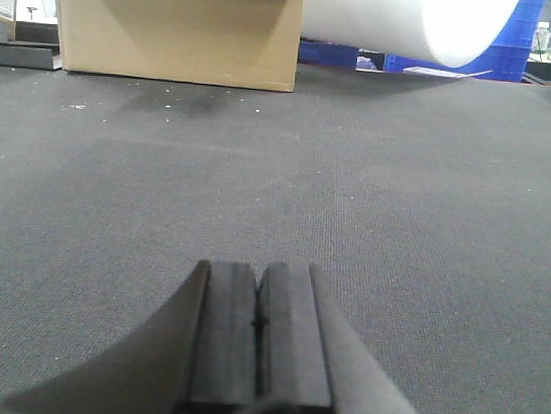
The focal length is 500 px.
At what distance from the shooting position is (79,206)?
43.9 centimetres

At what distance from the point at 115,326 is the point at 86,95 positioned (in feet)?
1.991

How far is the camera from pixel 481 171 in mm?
627

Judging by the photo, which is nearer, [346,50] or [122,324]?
[122,324]

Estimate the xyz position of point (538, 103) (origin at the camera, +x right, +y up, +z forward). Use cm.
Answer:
(52.1, 20.7, 102.2)

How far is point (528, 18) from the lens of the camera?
4.761 ft

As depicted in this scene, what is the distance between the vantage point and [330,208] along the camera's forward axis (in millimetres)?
486

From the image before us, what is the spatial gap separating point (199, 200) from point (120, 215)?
0.252 ft

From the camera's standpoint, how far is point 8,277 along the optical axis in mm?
333

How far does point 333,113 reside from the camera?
0.831 metres

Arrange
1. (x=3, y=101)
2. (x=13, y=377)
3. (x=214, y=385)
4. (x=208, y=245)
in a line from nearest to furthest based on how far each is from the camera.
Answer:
1. (x=214, y=385)
2. (x=13, y=377)
3. (x=208, y=245)
4. (x=3, y=101)

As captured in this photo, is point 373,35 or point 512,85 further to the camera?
point 512,85

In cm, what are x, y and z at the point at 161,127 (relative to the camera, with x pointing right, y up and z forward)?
(-15.8, 11.0, 68.1)

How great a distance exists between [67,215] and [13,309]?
5.22 inches

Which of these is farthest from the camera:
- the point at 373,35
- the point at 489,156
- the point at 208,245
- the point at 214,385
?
the point at 373,35

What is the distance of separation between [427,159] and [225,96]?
38.3 centimetres

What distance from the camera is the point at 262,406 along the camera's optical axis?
72 mm

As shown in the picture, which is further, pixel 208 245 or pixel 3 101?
pixel 3 101

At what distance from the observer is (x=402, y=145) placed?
2.274 feet

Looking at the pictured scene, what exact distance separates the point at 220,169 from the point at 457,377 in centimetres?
33.8

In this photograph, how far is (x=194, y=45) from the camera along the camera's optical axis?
0.912 meters

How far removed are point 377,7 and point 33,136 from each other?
721mm

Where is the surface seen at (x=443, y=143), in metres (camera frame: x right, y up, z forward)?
(0.237, 0.090, 0.721)
